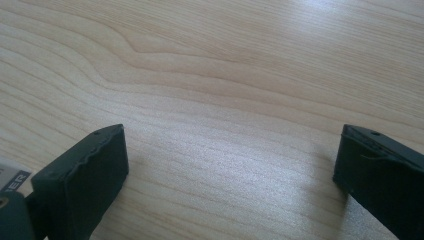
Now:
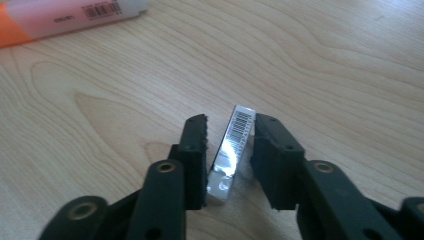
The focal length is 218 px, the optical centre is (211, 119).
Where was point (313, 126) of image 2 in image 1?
hidden
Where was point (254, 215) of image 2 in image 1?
out of view
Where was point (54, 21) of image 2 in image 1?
out of view
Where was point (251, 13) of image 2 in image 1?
[63, 29]
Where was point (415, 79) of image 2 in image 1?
[228, 72]
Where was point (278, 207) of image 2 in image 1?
on the gripper
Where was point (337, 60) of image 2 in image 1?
[149, 66]
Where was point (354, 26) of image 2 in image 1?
[174, 25]
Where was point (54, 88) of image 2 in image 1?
out of view
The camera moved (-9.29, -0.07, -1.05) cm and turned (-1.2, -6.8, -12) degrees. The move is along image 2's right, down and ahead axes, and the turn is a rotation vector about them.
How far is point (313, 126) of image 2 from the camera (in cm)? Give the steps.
Same point in image 1: hidden, so can't triangulate
Depth ~ 11.8 cm
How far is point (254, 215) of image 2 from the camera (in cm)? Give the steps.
Same point in image 1: out of view, so can't triangulate
Depth ~ 9.8 cm
